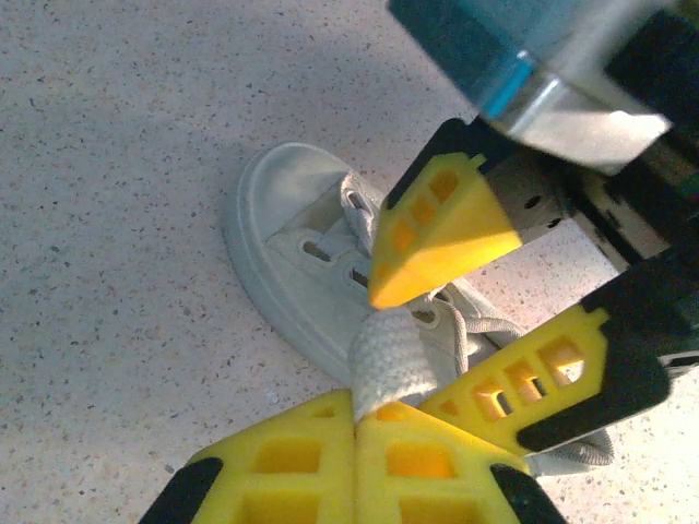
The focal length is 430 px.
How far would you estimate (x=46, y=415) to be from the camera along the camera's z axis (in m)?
0.22

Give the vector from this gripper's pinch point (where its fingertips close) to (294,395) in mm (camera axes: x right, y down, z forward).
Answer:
(-34, 45, 158)

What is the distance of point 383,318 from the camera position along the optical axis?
8.8 centimetres

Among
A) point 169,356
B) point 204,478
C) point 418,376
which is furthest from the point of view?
point 169,356

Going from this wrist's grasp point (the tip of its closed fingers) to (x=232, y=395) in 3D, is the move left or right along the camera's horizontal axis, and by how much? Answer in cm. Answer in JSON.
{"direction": "left", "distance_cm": 6.9}

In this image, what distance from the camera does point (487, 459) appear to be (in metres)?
0.06

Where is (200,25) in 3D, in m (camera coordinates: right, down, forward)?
(-0.113, -0.178, 0.319)

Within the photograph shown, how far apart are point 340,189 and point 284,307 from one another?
0.07 meters

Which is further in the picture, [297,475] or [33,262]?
[33,262]

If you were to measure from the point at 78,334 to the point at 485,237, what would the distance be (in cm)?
22.3

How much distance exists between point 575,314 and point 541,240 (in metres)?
0.25

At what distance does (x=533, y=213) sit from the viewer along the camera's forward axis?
0.15 meters

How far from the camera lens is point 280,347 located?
258 millimetres

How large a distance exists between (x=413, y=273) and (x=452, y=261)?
1.6 cm

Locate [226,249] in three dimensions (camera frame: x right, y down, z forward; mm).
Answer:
(-78, -8, 270)

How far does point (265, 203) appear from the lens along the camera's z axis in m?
0.23

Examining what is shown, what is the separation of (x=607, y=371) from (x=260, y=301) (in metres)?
0.19

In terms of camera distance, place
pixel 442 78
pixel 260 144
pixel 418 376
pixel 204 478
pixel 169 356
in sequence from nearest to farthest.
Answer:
pixel 204 478 < pixel 418 376 < pixel 169 356 < pixel 260 144 < pixel 442 78

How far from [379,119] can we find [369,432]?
0.29 meters

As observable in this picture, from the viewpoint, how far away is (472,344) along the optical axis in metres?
0.21

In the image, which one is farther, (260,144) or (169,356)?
(260,144)

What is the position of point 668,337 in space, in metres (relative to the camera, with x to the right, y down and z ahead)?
(0.068, 0.016, 0.089)

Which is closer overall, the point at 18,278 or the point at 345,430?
the point at 345,430

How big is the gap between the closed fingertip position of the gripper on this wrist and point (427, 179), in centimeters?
8.1

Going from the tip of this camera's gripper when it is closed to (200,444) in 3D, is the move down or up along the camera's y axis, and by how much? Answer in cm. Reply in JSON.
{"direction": "down", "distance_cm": 6.7}

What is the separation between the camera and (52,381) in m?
0.23

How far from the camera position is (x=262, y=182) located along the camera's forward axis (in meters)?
0.24
